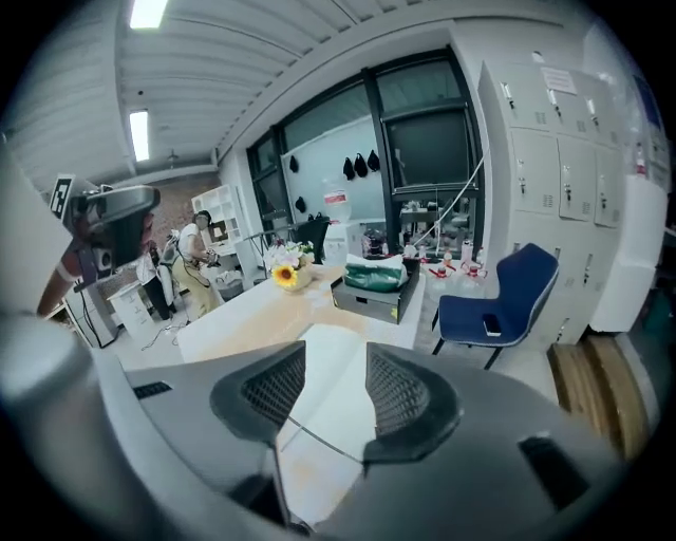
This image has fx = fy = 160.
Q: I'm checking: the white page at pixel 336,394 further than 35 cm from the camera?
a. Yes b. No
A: b
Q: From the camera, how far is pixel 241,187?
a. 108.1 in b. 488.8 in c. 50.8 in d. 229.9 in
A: a
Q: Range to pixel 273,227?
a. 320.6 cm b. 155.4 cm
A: a
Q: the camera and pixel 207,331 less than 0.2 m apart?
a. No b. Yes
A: a
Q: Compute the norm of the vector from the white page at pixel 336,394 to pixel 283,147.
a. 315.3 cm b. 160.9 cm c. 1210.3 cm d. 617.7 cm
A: a
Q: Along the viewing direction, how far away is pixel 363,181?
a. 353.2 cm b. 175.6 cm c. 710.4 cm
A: b
